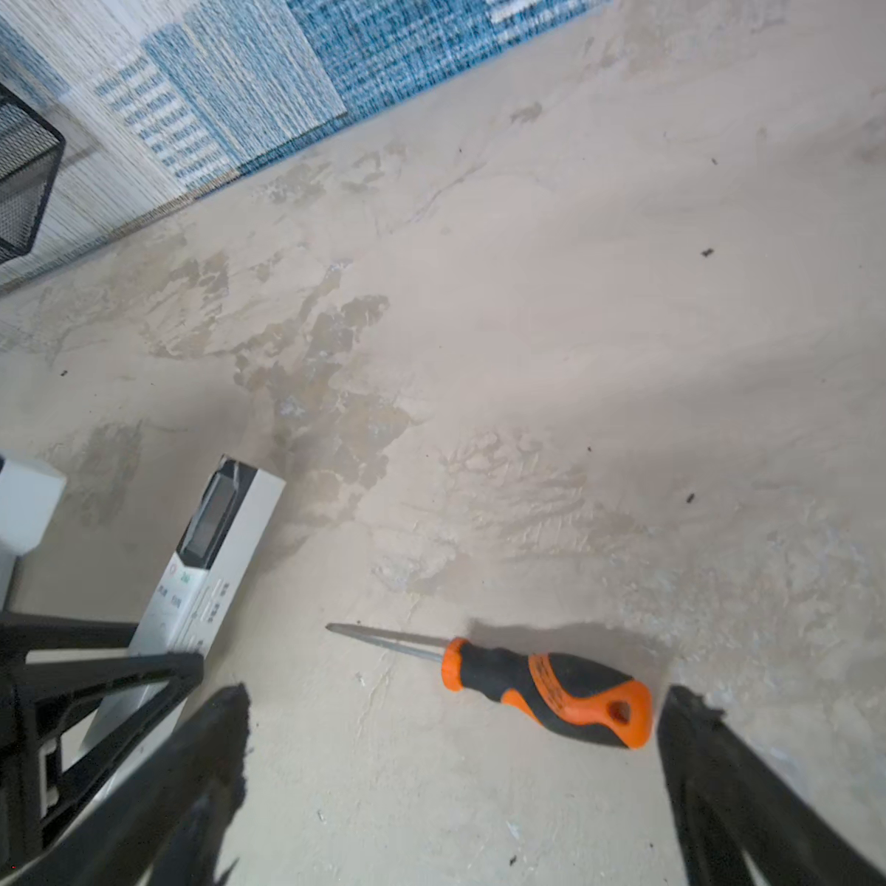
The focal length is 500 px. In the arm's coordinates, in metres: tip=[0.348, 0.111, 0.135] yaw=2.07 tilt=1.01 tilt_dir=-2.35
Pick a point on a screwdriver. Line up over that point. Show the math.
Screwdriver: pixel (580, 696)
Going straight down, the gripper lands at: (563, 718)
Gap right in the picture: about 0.007 m
Gap up in the picture: about 0.006 m
Picture right, in the arm's axes = (cos(yaw), sin(yaw)) = (cos(2.07), sin(2.07)) = (-0.479, 0.878)
Picture up, in the arm's axes = (-sin(yaw), cos(yaw)) = (-0.878, -0.479)
Move = gap right * picture right + gap up * picture up = 0.007 * (-0.479, 0.878) + 0.006 * (-0.878, -0.479) = (-0.009, 0.003) m
Target = tip + move = (0.348, 0.111) + (-0.009, 0.003) = (0.339, 0.114) m
Distance to move = sqrt((-0.009)^2 + 0.003^2) = 0.009 m
Lined up before the move (within 0.02 m)? 0.009 < 0.02, so yes
